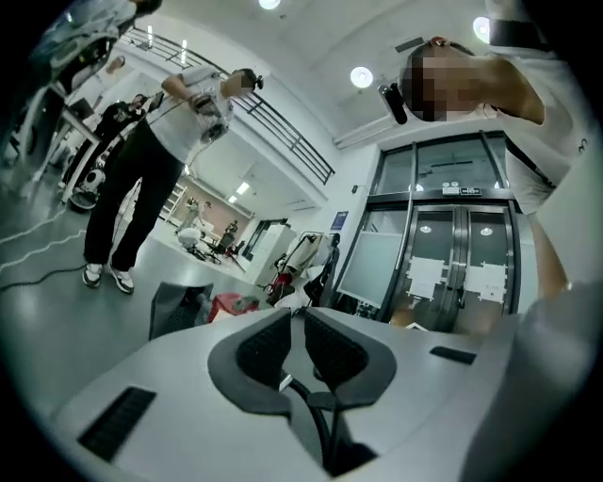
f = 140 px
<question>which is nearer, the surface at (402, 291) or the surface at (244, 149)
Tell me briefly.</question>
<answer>the surface at (402, 291)</answer>
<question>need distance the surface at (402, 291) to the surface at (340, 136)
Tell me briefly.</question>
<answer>~4.79 m</answer>
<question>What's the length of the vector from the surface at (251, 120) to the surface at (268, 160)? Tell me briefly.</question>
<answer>~0.95 m</answer>
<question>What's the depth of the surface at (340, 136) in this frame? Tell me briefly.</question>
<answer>It's about 4.07 m away.</answer>
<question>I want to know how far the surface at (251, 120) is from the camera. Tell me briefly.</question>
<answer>Looks like 2.36 m.</answer>
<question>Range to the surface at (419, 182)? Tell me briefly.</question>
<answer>2.42 m, roughly.</answer>
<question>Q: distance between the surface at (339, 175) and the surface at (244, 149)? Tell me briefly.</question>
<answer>My estimate is 2.64 m.</answer>
